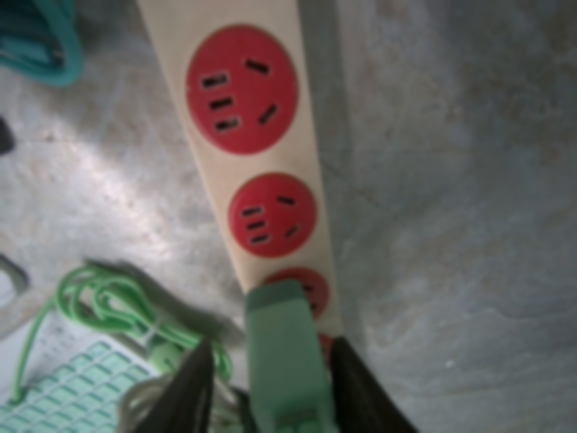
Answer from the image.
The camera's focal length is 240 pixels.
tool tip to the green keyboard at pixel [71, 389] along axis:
4 centimetres.
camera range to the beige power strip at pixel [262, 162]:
9 centimetres.
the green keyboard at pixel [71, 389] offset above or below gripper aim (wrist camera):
10 centimetres down.
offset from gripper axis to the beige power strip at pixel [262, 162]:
0 centimetres left; 6 centimetres up.
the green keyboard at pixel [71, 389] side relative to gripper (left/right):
Left.
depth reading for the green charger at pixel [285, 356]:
8 centimetres.
